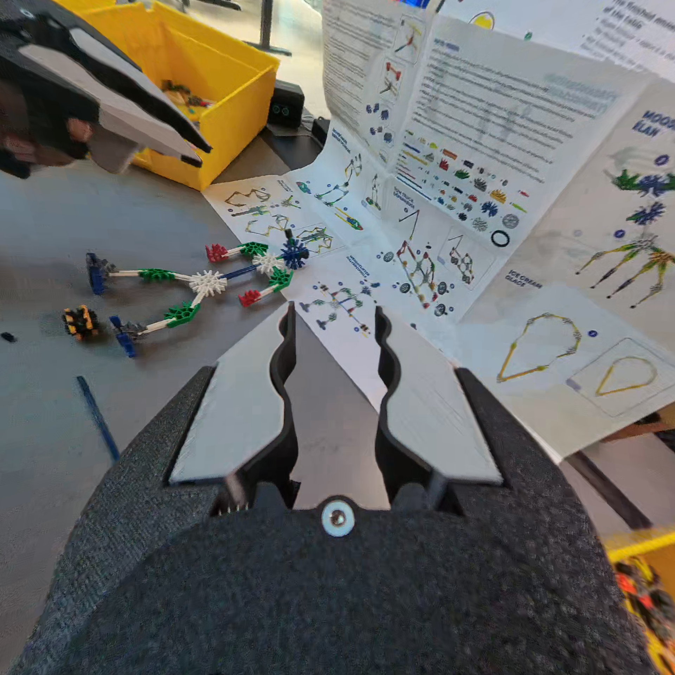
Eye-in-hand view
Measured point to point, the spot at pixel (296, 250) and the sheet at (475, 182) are 21.4 centimetres apart.
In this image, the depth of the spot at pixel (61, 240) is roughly 29.9 centimetres.
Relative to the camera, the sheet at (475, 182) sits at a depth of 29.7 centimetres.
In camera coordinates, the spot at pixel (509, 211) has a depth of 28.3 centimetres.
